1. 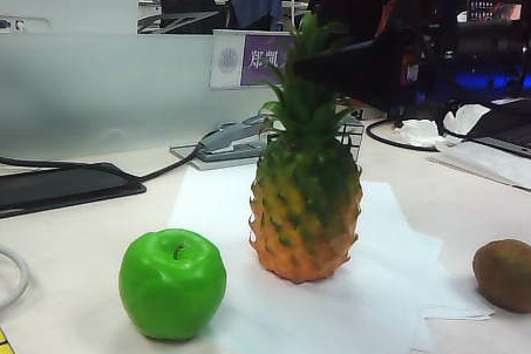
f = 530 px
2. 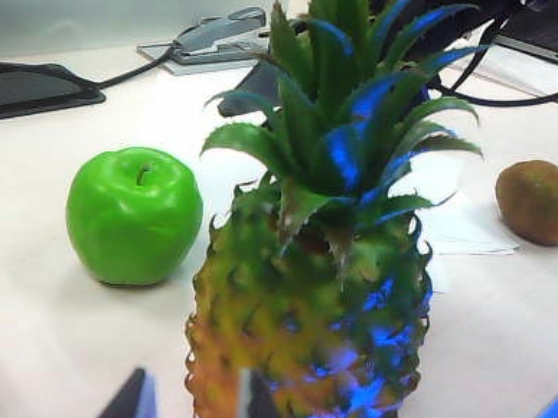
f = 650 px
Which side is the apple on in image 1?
left
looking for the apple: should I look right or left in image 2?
left
